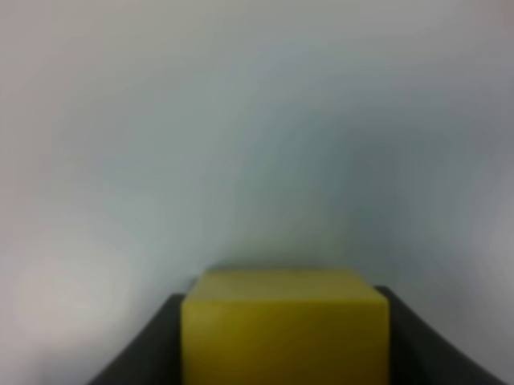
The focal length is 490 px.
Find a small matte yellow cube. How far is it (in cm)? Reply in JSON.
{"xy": [259, 326], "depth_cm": 9.3}
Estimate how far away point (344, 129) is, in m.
0.140
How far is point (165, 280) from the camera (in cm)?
13.2
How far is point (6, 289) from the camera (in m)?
0.129
